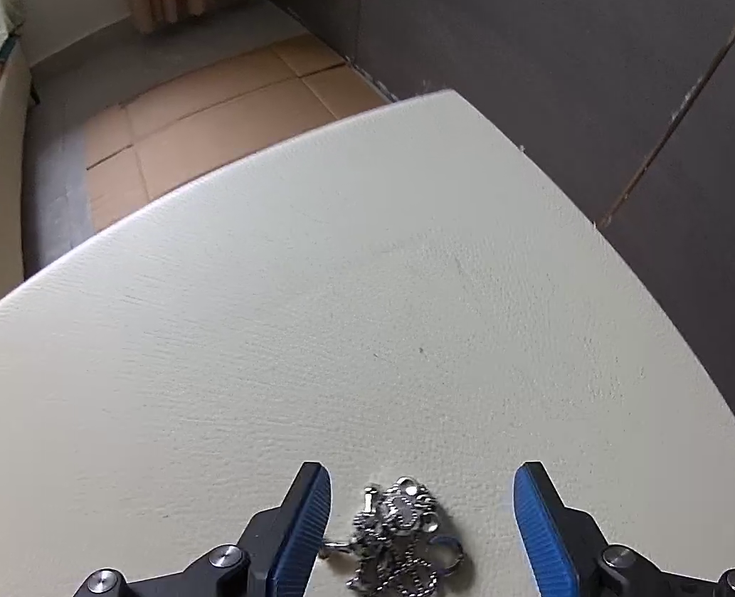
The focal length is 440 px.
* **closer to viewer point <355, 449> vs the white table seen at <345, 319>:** Point <355, 449>
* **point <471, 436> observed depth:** 5.4 in
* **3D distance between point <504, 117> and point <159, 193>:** 25.4 in
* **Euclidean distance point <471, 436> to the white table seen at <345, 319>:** 2.4 in
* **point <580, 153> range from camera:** 21.5 in
